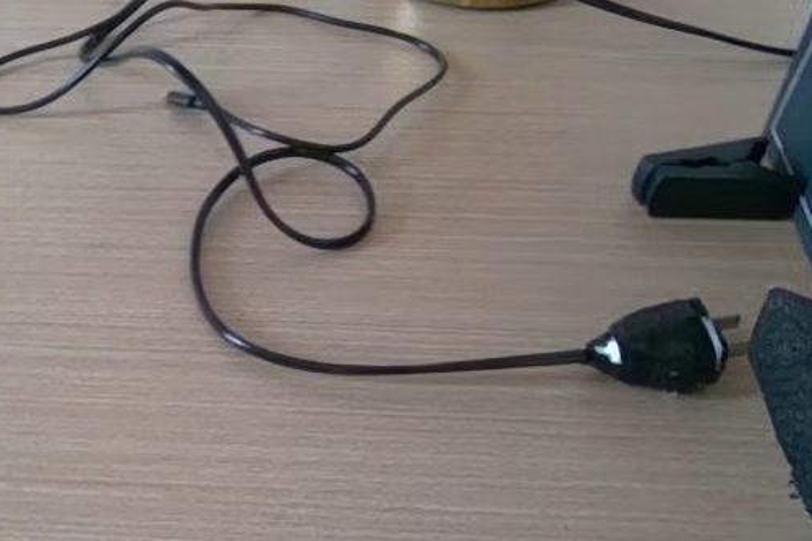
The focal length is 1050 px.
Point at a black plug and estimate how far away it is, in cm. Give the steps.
Position in the image: (662, 347)
Edges: (610, 328), (727, 357)
Size in the image = sqrt((727 - 610)**2 + (357 - 328)**2) = 121 px
Real size ~ 4.0 cm
Distance from the camera = focal length * real size / size in the image = 1050 * 4.0 / 121 = 34.7 cm
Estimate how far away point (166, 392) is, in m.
0.358
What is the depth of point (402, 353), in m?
0.369
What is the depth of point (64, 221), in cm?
42.1
